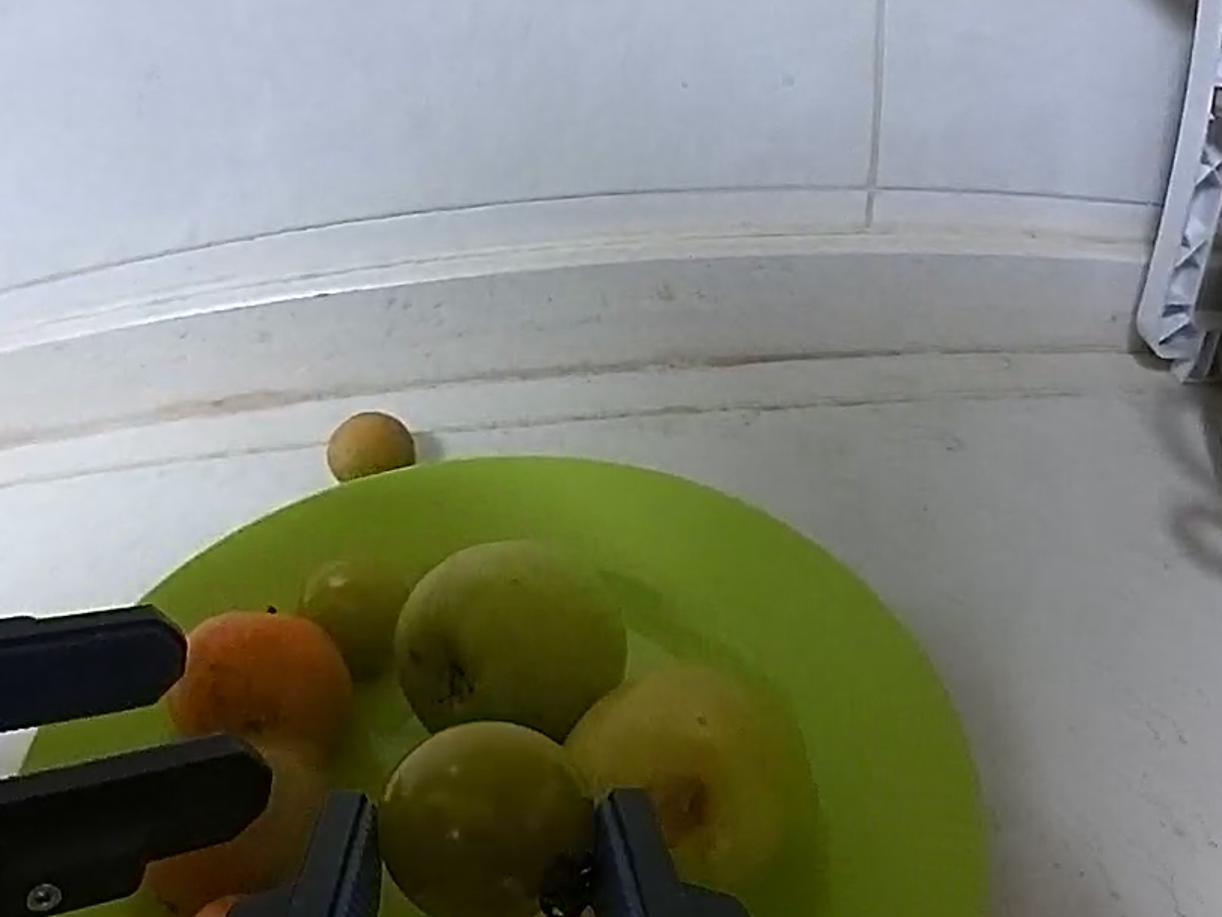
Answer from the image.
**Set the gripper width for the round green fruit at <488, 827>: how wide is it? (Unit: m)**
0.024 m.

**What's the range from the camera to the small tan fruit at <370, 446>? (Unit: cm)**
28.0 cm.

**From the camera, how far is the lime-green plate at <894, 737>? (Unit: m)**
0.186 m.

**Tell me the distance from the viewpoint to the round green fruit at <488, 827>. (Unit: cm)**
10.8 cm.

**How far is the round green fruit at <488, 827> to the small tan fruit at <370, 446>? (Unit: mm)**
189 mm.

